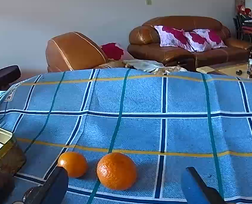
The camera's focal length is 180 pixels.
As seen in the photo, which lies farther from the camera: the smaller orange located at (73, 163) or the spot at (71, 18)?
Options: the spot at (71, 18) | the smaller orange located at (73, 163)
the spot at (71, 18)
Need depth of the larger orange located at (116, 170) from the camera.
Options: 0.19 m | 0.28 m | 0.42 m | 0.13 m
0.19 m
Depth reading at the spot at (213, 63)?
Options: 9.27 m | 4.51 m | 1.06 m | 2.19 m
2.19 m
